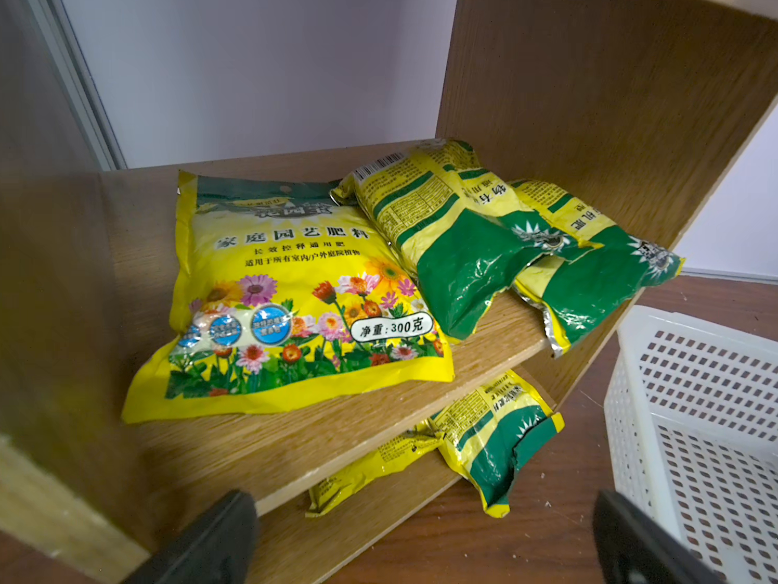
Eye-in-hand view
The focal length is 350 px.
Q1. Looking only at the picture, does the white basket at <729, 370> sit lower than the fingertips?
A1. No.

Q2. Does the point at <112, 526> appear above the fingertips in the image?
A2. No.

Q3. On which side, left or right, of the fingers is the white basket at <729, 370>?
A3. Right.

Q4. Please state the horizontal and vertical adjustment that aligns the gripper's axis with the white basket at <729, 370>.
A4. The gripper should go 312mm to the right and 139mm down.

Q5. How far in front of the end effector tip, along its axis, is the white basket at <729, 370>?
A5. 214mm or so.

